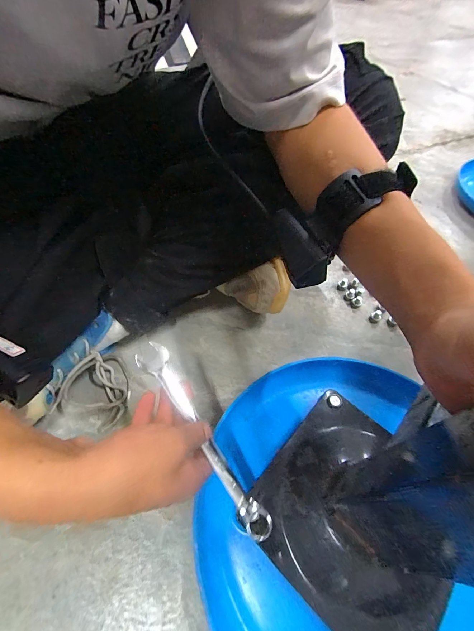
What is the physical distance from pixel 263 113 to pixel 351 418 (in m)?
0.301

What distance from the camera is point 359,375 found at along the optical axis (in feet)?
1.103

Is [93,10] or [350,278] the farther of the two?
[350,278]

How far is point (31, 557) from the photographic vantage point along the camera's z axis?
9.94 inches

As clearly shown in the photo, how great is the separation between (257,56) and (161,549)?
411mm

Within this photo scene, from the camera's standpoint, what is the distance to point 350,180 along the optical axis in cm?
20.7

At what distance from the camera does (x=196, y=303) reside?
1.340 feet

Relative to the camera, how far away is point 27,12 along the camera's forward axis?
15.0 centimetres

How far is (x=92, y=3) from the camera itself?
0.498ft

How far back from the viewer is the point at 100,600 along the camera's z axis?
0.239m

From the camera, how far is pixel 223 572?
0.239 meters

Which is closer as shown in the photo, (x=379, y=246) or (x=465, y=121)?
(x=379, y=246)

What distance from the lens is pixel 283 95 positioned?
0.218 meters

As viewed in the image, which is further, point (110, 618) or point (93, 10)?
point (110, 618)

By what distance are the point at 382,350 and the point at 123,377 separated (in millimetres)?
341

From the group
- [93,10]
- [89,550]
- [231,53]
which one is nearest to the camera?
[93,10]

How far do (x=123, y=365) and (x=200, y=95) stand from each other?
0.320 meters

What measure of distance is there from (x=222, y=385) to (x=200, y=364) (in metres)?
0.040

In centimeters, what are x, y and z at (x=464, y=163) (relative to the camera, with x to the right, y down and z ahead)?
(51.8, -34.8, 64.7)

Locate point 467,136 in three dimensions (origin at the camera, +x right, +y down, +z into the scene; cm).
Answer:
(61.6, -47.9, 75.7)

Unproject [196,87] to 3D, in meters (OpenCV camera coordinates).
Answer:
(-0.043, -0.242, 0.300)

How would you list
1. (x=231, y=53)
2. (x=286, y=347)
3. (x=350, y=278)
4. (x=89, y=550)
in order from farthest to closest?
(x=350, y=278) → (x=286, y=347) → (x=89, y=550) → (x=231, y=53)

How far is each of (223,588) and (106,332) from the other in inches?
10.38
